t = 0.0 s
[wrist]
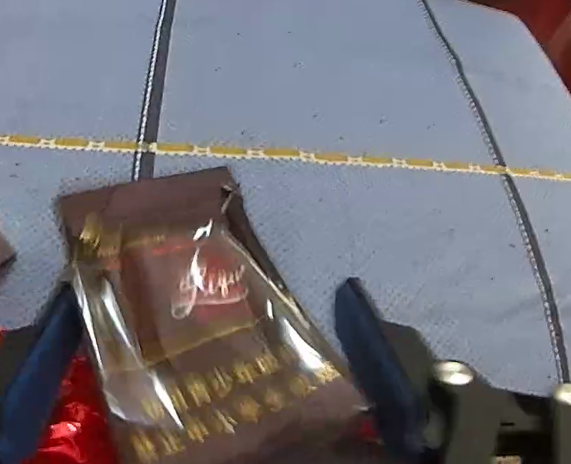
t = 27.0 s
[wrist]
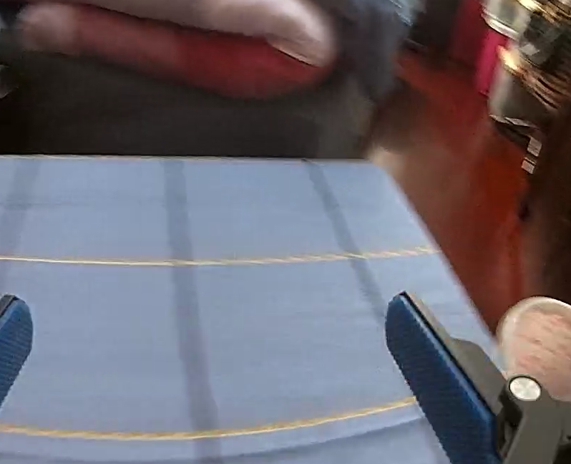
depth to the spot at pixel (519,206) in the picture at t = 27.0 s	60.7 inches
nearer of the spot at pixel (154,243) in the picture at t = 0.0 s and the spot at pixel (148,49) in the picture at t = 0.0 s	the spot at pixel (154,243) in the picture at t = 0.0 s
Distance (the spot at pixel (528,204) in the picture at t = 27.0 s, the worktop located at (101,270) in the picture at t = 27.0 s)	59.0 inches
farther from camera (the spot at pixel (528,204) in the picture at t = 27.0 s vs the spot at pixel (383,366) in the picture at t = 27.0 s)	the spot at pixel (528,204) in the picture at t = 27.0 s
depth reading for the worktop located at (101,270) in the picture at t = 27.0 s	13.9 inches
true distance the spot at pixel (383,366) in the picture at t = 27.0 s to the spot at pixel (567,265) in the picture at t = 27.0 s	36.6 inches
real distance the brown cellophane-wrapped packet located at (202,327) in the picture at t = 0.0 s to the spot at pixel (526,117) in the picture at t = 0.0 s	8.8 inches
